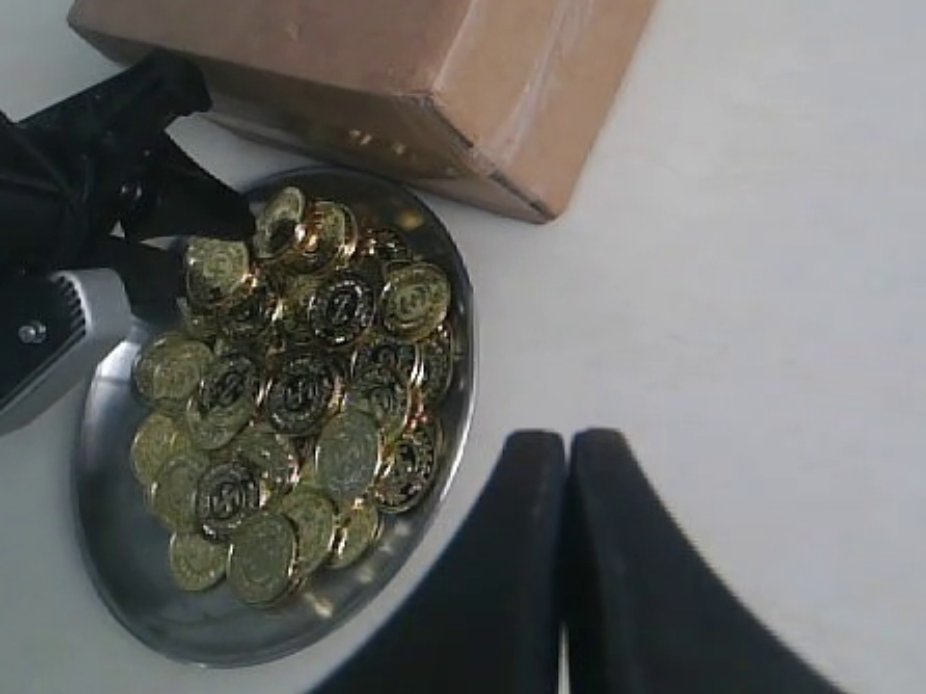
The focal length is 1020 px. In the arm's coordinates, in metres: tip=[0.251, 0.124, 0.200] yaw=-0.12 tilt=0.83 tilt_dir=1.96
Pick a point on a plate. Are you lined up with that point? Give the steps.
Plate: pixel (212, 630)
Where the gripper would land, going straight down: (898, 563)
Gap right in the picture ≈ -0.260 m
Gap up in the picture ≈ -0.025 m
Picture right, in the arm's axes = (cos(yaw), sin(yaw)) = (cos(-0.12), sin(-0.12)) = (0.993, -0.120)
Picture up, in the arm's axes = (-sin(yaw), cos(yaw)) = (0.120, 0.993)
Move = gap right · picture right + gap up · picture up = -0.260 · (0.993, -0.120) + (-0.025) · (0.120, 0.993) = (-0.261, 0.006) m
New position = tip + move = (0.251, 0.124) + (-0.261, 0.006) = (-0.010, 0.130) m
Distance to move = √((-0.261)² + 0.006²) = 0.261 m
Lined up (within 0.02 m)? 0.261 ≥ 0.02, so no
